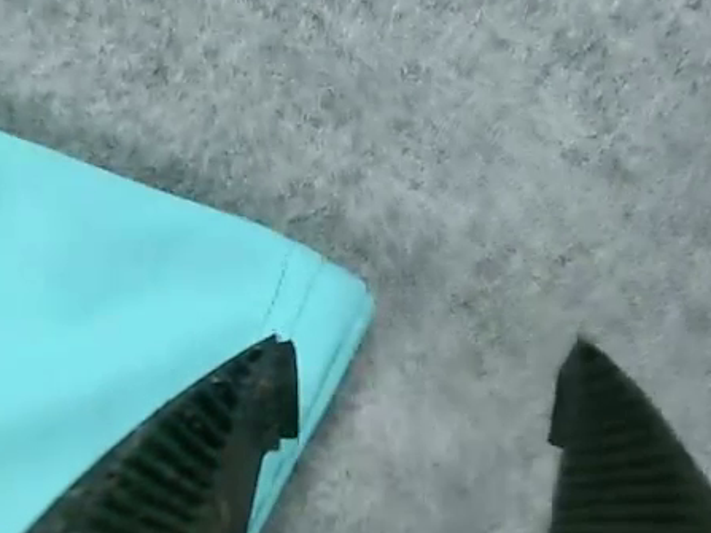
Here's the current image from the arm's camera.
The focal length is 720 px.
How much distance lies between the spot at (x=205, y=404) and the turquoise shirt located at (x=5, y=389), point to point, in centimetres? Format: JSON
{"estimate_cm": 8.2}
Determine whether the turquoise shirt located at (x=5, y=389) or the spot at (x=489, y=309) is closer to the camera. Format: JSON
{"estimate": "turquoise shirt located at (x=5, y=389)"}
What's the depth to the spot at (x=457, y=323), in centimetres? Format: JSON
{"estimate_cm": 19.9}
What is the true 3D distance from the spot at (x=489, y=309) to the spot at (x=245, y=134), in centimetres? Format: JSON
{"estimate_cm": 8.1}
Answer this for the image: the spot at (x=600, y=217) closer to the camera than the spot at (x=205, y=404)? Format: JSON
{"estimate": false}
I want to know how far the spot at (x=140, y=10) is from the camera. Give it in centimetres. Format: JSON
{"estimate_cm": 16.5}
